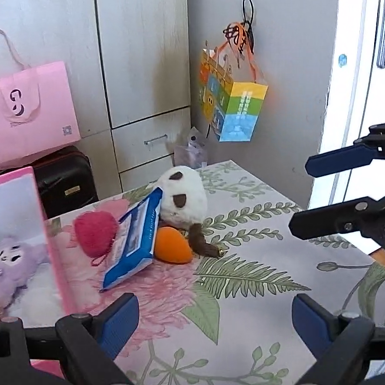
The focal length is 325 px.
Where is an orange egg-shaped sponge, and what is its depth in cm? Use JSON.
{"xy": [172, 251], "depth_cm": 37.7}
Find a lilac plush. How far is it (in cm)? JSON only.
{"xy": [11, 262], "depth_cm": 32.7}
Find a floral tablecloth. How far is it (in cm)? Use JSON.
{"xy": [252, 303], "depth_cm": 34.4}
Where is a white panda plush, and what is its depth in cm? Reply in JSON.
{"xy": [184, 199], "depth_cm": 40.3}
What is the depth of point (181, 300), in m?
0.346
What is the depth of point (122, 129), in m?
1.111
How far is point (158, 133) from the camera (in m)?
1.218
